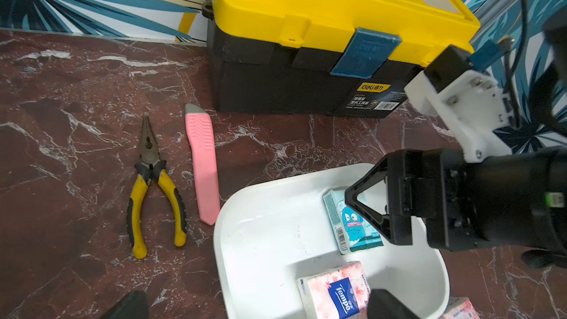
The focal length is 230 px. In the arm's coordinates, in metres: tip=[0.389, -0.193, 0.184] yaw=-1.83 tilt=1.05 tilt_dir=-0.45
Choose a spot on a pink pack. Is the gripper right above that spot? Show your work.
Pink pack: pixel (335, 297)
Spot straight below the gripper: (204, 311)
Offset right in the picture ≈ 0.129 m
Offset up in the picture ≈ 0.012 m
Picture right, in the arm's axes = (cos(yaw), sin(yaw)) = (cos(-1.83), sin(-1.83)) = (-0.256, -0.967)
Picture up, in the arm's axes = (-sin(yaw), cos(yaw)) = (0.967, -0.256)
Move = offset right × picture right + offset up × picture up = 0.129 × (-0.256, -0.967) + 0.012 × (0.967, -0.256) = (-0.021, -0.128) m
Goal = tip + move = (0.389, -0.193) + (-0.021, -0.128) = (0.368, -0.321) m
Length of the move = √((-0.021)² + (-0.128)²) = 0.130 m
Lined up (within 0.02 m)? 0.130 ≥ 0.02, so no
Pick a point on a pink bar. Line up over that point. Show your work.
Pink bar: pixel (204, 161)
Spot straight below the gripper: (204, 311)
Offset right in the picture ≈ -0.019 m
Offset up in the picture ≈ 0.151 m
Picture right, in the arm's axes = (cos(yaw), sin(yaw)) = (cos(-1.83), sin(-1.83)) = (-0.256, -0.967)
Picture up, in the arm's axes = (-sin(yaw), cos(yaw)) = (0.967, -0.256)
Move = offset right × picture right + offset up × picture up = -0.019 × (-0.256, -0.967) + 0.151 × (0.967, -0.256) = (0.151, -0.020) m
Goal = tip + move = (0.389, -0.193) + (0.151, -0.020) = (0.540, -0.213) m
Length of the move = √(0.151² + (-0.020)²) = 0.152 m
Lined up before moving (within 0.02 m)? 0.152 ≥ 0.02, so no
